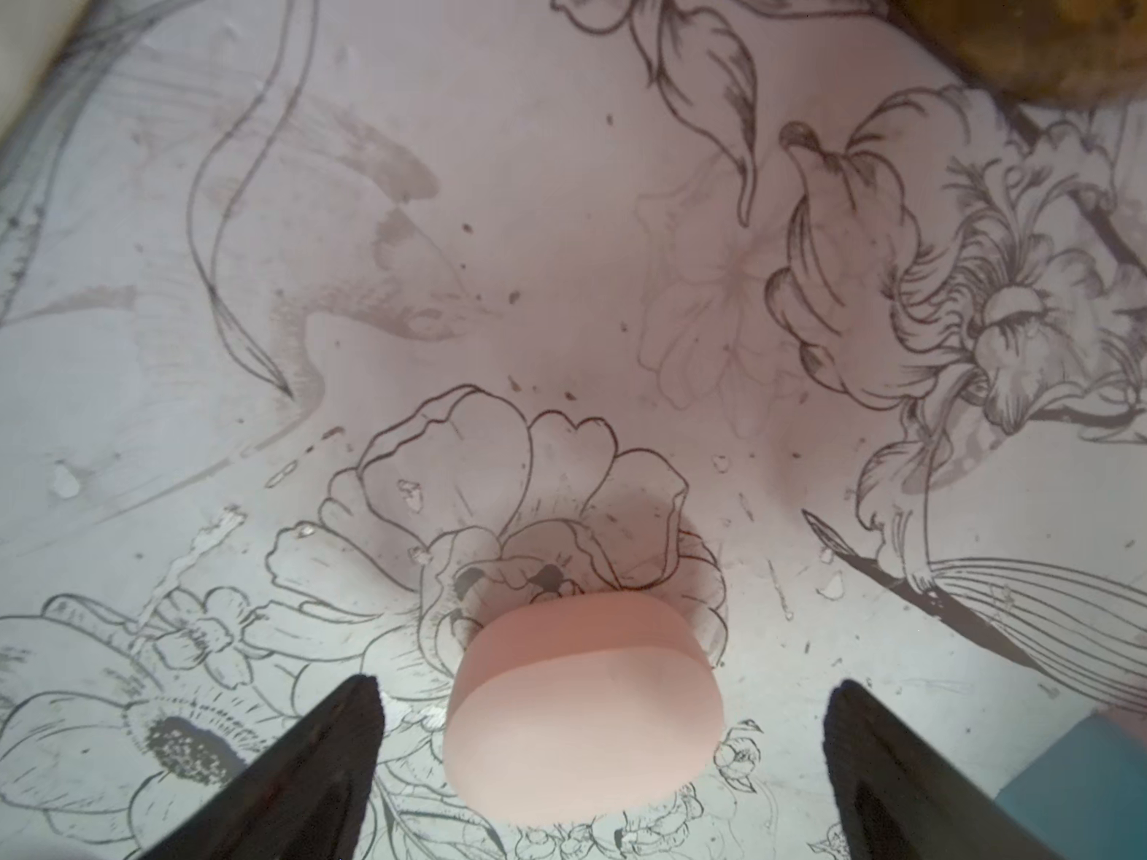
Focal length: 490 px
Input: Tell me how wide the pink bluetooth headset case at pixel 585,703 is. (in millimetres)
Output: 56 millimetres
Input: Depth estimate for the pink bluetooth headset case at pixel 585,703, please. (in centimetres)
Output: 9.8 centimetres
